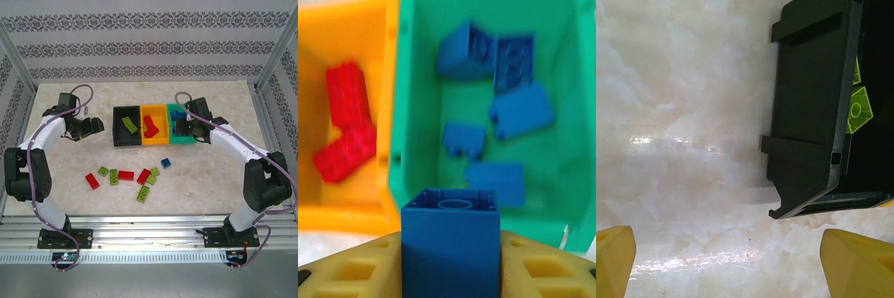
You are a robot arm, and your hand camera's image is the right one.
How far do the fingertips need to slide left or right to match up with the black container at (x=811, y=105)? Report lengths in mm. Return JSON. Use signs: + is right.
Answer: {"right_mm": 55}
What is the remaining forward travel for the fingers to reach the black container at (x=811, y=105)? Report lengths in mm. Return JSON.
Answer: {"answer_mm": 91}
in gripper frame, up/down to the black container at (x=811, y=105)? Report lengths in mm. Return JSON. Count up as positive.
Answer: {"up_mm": 27}
